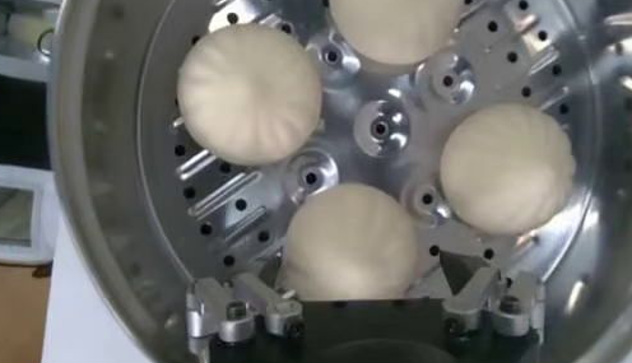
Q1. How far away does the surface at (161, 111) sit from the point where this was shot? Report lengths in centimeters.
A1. 24.8 centimeters

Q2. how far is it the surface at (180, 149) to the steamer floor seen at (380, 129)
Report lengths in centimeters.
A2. 11.9 centimeters

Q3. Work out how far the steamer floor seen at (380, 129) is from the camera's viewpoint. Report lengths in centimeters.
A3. 24.9 centimeters

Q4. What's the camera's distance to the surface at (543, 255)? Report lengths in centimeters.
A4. 24.5 centimeters

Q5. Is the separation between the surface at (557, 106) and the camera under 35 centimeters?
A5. Yep

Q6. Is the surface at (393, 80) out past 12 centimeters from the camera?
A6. Yep

